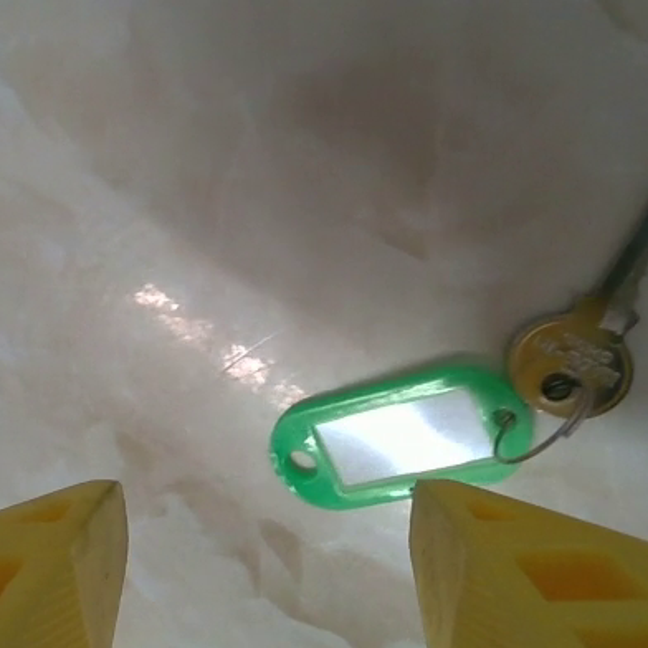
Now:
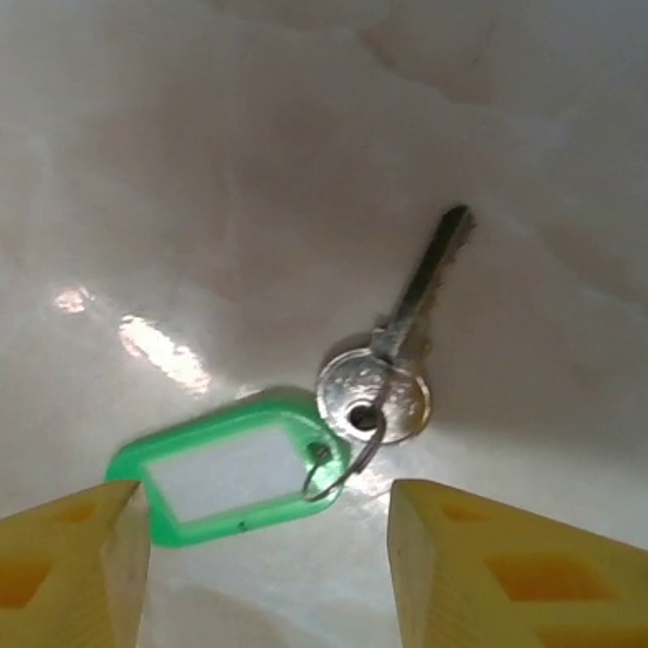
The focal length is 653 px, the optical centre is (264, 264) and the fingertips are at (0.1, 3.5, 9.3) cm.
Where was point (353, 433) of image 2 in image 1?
[543, 402]
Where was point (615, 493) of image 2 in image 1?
out of view
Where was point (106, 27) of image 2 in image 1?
out of view
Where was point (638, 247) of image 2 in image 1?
out of view
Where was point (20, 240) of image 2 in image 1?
[213, 197]
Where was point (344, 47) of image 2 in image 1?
[578, 8]
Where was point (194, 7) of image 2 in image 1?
out of view
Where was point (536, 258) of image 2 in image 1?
out of view
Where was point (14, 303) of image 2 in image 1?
[198, 258]
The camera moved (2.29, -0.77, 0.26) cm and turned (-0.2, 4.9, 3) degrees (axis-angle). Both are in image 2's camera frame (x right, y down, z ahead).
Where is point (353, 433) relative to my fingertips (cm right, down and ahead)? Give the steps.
Same point in image 1: (543, 402)
Lens distortion: small
Without the rotation = (543, 402) rotated by (0.2, -4.9, -3) degrees = (485, 382)
Disparity in x = 485 - 353 = 132 px
Pixels from centre = 485 - 264 = 221 px
Depth = (focal length · move right - pixels from centre · move ahead) / disparity = (653 · 2.29 - 221 · 0.26) / 132 = (1495.37 - 57.46) / 132 = 1437.91 / 132 = 10.9 cm
Right of the camera = (x - centre x) · depth / focal length = (353 - 264) · 10.9 / 653 = 1.5 cm
Down from the camera = (y - centre y) · depth / focal length = (433 - 264) · 10.9 / 653 = 2.8 cm
Offset = (right, down, depth) - fingertips = (1.5, 2.8, 10.9) - (0.1, 3.5, 9.3) = (1.4, -0.7, 1.6) cm
Would the fingertips close on that exact spot? no
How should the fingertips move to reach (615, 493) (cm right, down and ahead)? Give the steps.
Same point in image 1: out of view, so can't triangulate
Estimated depth ≈ 10.1 cm
Right of the camera = (x - centre x) · depth / focal length = (615 - 264) · 10.1 / 653 = 5.4 cm
Down from the camera = (y - centre y) · depth / focal length = (493 - 264) · 10.1 / 653 = 3.5 cm
Offset = (right, down, depth) - fingertips = (5.4, 3.5, 10.1) - (0.1, 3.5, 9.3) = (5.3, 0.0, 0.8) cm
Would the fingertips close on that exact spot? no
